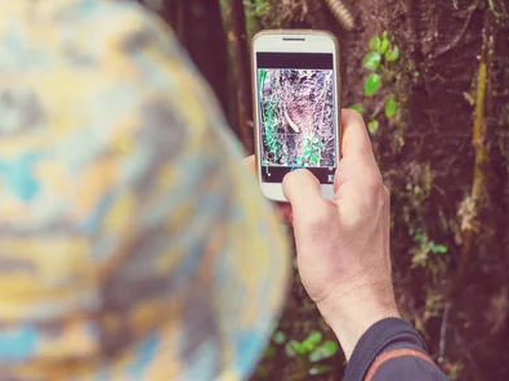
Prompt: How far from the camera would you say the small green plant seen at 375,79 is (inches)? Number only.
Response: 40.6

Prompt: Does the smartphone seen at 295,107 stretch wider than 1.3 in?
Response: Yes

Prompt: who is bigger, the small green plant seen at 375,79 or the smartphone seen at 295,107?
Response: smartphone

